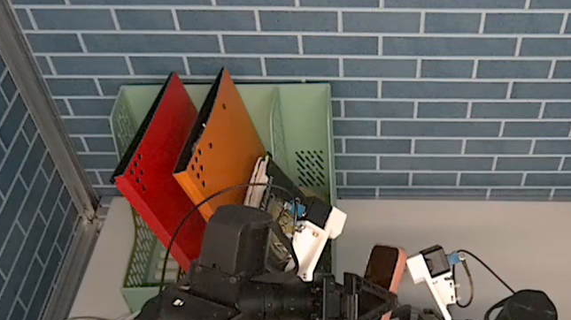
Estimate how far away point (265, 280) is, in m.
0.670
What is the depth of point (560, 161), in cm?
120.5
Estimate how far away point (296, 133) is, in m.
1.083
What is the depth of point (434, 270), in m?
0.750
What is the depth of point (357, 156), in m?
1.190
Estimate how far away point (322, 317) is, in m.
0.676
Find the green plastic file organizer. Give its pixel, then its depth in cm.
(296, 128), 107.5 cm
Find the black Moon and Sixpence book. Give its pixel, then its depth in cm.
(285, 198), 99.9 cm
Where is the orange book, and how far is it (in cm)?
(223, 148), 90.3 cm
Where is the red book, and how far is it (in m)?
(168, 143), 0.878 m
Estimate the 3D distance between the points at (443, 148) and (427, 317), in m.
0.537
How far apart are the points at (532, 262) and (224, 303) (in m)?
0.431
